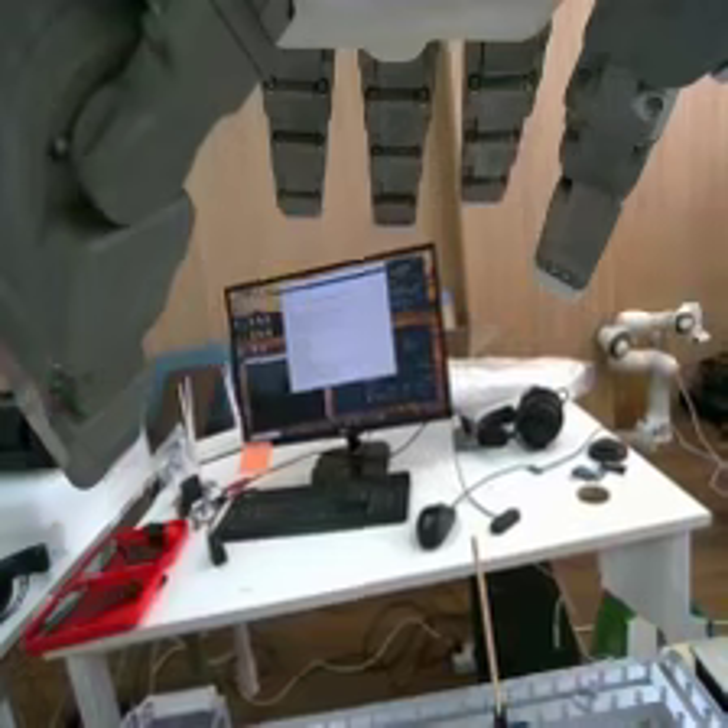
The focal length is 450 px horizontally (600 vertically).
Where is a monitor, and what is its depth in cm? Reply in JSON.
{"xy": [339, 346], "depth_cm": 110.2}
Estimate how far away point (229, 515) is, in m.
1.022
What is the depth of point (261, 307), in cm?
113.2
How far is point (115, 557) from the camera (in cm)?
95.1
